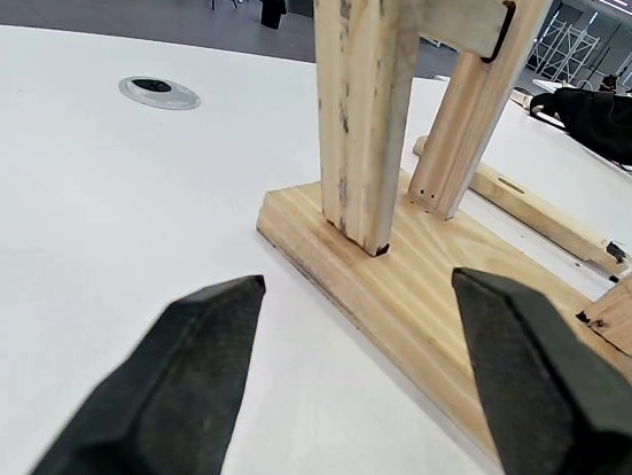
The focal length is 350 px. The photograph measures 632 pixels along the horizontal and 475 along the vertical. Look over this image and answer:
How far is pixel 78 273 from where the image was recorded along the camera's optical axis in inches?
6.47

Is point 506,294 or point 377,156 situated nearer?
point 506,294

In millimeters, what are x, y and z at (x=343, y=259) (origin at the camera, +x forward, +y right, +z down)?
(180, 15, 12)

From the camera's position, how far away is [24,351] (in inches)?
5.20

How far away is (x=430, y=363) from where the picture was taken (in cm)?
15.0

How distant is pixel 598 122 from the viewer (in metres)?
0.768

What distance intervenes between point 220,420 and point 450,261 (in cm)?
17.3

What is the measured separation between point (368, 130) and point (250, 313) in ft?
0.330

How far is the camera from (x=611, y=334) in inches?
7.70

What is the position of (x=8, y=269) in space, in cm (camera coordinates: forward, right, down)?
(15.6, -13.0, 1.4)

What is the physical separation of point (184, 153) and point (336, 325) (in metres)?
0.174

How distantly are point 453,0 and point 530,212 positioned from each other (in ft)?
0.840

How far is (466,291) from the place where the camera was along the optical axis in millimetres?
86

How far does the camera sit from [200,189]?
9.40 inches

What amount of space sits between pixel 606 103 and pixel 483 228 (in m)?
0.777

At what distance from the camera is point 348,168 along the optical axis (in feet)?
0.565

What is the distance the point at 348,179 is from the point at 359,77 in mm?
46

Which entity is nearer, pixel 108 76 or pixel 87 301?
pixel 87 301

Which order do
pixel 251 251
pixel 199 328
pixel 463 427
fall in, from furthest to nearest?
1. pixel 251 251
2. pixel 463 427
3. pixel 199 328

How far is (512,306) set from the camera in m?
0.065

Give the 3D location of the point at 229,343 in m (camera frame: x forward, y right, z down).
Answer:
(0.078, -0.019, 0.024)

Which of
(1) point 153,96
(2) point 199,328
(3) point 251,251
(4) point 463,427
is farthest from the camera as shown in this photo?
(1) point 153,96

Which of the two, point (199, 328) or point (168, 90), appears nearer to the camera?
point (199, 328)
